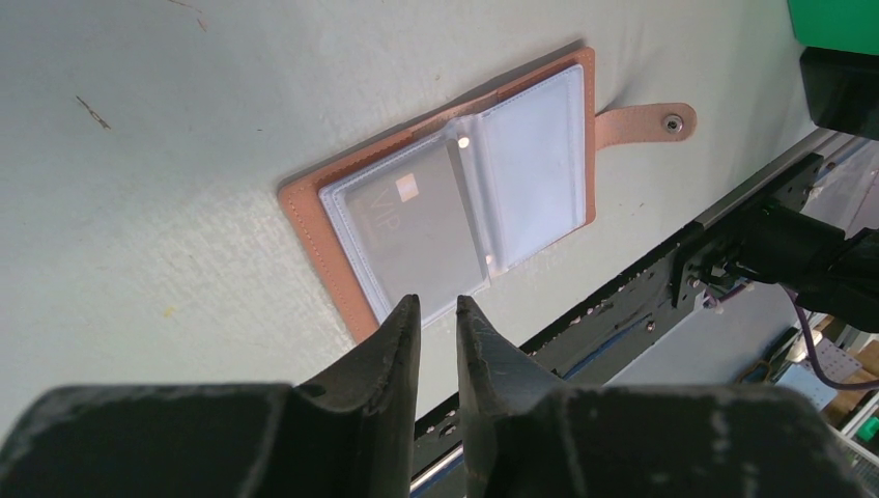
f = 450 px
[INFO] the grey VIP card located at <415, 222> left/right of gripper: left
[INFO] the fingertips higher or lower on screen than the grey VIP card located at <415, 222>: lower
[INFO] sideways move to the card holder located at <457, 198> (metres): right 0.01
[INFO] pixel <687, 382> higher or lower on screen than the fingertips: lower
